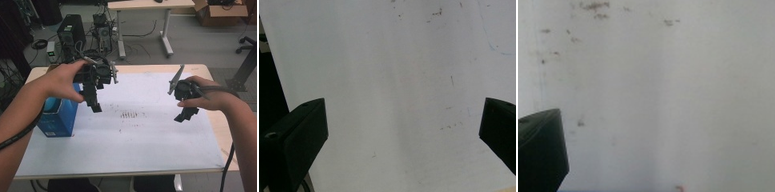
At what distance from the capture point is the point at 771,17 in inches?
11.06

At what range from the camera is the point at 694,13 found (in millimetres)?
285

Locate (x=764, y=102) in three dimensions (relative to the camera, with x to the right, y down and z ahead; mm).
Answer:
(130, 8, 296)

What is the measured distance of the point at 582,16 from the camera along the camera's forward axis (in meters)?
0.294

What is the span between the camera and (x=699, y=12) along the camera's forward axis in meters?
0.285

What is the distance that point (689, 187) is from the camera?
12.55 inches

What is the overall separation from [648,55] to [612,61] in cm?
3.8

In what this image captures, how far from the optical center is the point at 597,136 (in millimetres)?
315

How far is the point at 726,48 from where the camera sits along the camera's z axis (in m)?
0.289

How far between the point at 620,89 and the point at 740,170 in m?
0.167

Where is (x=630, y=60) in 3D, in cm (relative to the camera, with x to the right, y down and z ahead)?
(-1.6, -3.7, 29.8)

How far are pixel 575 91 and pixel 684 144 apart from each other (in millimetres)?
132

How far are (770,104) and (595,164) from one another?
207 mm

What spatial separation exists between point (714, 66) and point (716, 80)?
0.61 inches

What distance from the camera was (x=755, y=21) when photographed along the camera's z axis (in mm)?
283

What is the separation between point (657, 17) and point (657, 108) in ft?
0.312

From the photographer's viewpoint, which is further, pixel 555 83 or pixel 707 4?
pixel 555 83

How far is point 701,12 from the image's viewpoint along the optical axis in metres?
0.285

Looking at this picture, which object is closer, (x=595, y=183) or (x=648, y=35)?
(x=648, y=35)

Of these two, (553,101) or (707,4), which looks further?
(553,101)

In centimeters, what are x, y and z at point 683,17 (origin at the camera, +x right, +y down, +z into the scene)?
(3.8, -8.1, 28.7)
